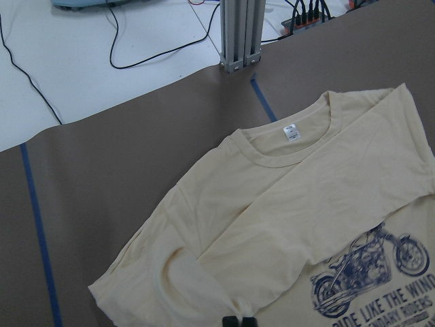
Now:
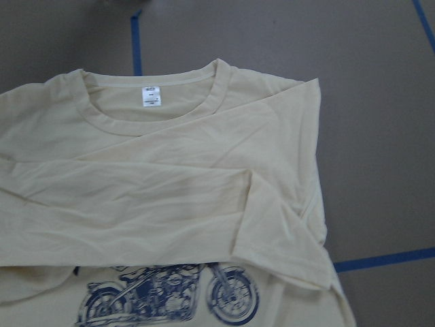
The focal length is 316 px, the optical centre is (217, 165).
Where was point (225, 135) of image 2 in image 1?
[357, 144]
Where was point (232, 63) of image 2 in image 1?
[337, 90]
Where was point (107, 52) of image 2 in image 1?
[244, 110]
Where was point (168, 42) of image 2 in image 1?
[284, 90]
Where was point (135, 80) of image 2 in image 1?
[275, 124]
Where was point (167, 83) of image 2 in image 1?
[298, 119]
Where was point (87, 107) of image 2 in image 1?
[255, 154]
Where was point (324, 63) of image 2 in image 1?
[400, 70]
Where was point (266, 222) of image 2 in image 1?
[415, 195]
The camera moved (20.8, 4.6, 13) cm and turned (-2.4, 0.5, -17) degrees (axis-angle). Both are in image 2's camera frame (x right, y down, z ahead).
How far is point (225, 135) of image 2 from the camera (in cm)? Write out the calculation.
Same point in image 1: (357, 144)
Lens distortion: small
With the camera's turn undone = (357, 144) rotated by (2.4, -0.5, 17) degrees = (356, 172)
Parallax in x = 356 − 225 = 131 px
Pixels from centre = 356 − 217 = 139 px
Depth = (focal length × move right − pixels from centre × move ahead) / parallax = (316 × 20.8 − 139 × 13) / 131 = (6572.8 − 1807) / 131 = 4765.8 / 131 = 36.4 cm
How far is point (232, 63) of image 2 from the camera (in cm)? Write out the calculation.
Same point in image 1: (337, 90)
Lens distortion: small
With the camera's turn undone = (337, 90) rotated by (2.4, -0.5, 17) degrees = (354, 115)
Parallax in x = 354 − 232 = 122 px
Pixels from centre = 354 − 217 = 137 px
Depth = (focal length × move right − pixels from centre × move ahead) / parallax = (316 × 20.8 − 137 × 13) / 122 = (6572.8 − 1781) / 122 = 4791.8 / 122 = 39.3 cm
